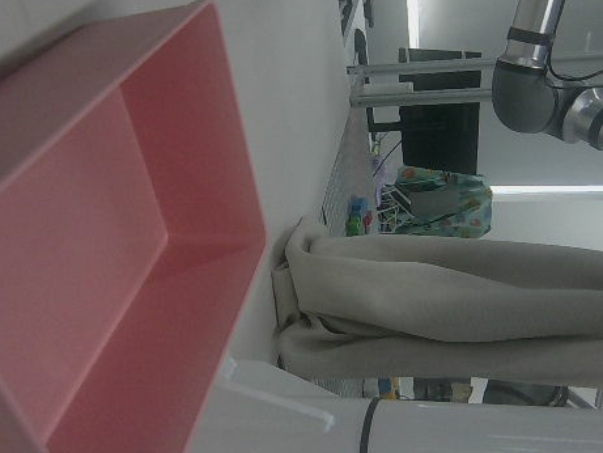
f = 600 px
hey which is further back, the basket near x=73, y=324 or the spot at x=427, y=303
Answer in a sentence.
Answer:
Measured from the camera, the farther of the basket near x=73, y=324 and the spot at x=427, y=303 is the spot at x=427, y=303.
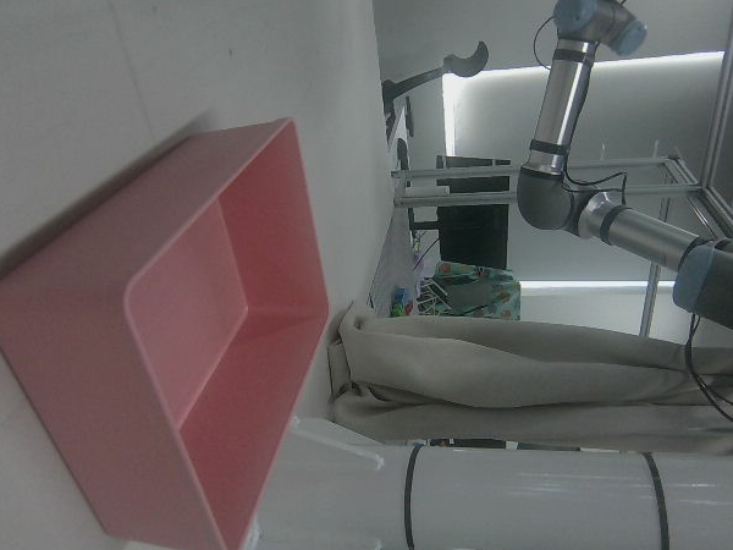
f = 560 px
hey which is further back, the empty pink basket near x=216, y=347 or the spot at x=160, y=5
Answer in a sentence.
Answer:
Measured from the camera, the farther of the empty pink basket near x=216, y=347 and the spot at x=160, y=5 is the empty pink basket near x=216, y=347.
